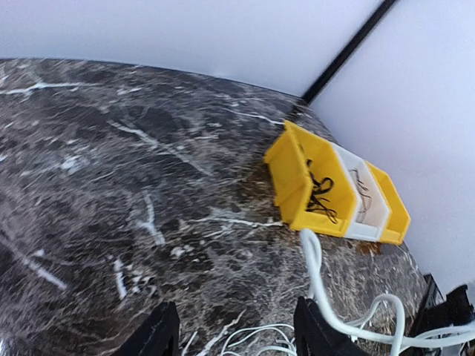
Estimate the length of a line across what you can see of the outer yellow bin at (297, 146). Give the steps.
Real size ≈ 19.5 cm
Edge pixels: (285, 122), (329, 235)
Size in the image = sqrt((329 - 285)^2 + (235 - 122)^2) = 121 px
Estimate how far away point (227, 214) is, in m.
0.330
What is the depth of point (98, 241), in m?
0.222
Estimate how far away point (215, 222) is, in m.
0.313
